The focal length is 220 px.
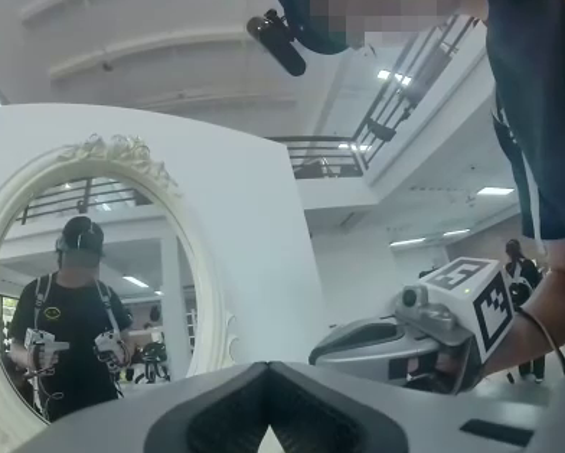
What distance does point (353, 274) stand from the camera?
3.858 meters

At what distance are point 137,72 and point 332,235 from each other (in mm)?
4781

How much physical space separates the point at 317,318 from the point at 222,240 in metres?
0.518

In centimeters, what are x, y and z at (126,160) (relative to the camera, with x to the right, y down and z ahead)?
(-36.3, -16.7, 43.8)

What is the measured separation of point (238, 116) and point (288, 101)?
1083 millimetres

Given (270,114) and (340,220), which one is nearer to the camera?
(340,220)

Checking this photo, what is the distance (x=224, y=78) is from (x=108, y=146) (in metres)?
4.352

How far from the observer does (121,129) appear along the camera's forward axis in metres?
0.974

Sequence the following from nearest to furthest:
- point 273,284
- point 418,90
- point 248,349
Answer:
1. point 248,349
2. point 273,284
3. point 418,90

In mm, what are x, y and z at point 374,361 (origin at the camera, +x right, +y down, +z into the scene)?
(69, 95, 135)

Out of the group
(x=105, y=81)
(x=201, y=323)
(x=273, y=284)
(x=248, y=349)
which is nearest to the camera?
(x=201, y=323)

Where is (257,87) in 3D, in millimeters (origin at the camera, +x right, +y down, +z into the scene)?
(-446, -2788, 4038)

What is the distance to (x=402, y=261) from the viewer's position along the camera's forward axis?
14.402 feet

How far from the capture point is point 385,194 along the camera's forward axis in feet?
10.633

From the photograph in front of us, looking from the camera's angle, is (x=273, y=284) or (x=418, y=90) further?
(x=418, y=90)

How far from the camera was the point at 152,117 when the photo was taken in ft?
3.495

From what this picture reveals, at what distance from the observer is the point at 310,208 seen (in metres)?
3.157

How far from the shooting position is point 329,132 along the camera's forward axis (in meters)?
4.657

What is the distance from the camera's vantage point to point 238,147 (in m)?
1.125

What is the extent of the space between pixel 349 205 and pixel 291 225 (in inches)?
98.26

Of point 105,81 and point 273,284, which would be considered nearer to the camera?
point 273,284

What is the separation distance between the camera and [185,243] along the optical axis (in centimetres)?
56.3

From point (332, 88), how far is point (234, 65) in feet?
6.062
